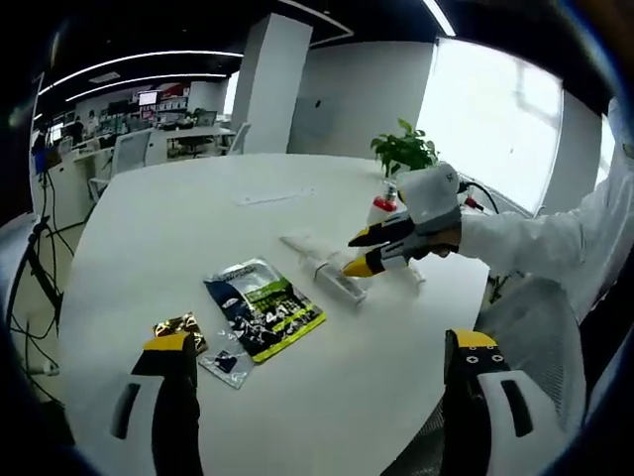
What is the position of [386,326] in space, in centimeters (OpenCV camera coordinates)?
(9.7, 13.0, 28.0)

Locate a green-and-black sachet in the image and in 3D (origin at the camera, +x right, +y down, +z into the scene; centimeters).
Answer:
[265,305], at (-7.5, 9.2, 27.1)

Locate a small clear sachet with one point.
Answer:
[223, 362]

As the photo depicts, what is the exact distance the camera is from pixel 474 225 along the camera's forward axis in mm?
222

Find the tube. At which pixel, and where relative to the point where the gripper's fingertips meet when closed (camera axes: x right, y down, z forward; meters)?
[315,256], offset (-0.007, -0.020, 0.240)

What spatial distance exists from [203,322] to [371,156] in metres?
2.940

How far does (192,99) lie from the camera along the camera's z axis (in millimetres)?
4179

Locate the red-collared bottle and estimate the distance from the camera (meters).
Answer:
[381, 204], 0.340 meters

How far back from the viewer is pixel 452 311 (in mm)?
321

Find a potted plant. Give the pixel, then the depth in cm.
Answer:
(404, 150), 92.3 cm

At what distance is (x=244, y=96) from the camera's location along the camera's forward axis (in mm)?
2333

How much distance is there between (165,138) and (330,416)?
2.453 metres

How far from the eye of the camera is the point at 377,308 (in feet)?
1.011

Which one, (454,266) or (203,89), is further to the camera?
(203,89)

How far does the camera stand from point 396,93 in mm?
2178

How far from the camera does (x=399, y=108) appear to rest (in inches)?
87.75

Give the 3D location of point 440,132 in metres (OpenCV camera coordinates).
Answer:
(1.452, -1.290, 2.018)

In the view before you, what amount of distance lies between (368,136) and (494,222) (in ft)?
9.439

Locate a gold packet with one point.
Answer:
(179, 325)

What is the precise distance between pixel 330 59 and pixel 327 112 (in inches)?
42.17

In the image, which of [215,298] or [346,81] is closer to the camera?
[215,298]

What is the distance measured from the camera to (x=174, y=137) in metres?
1.632
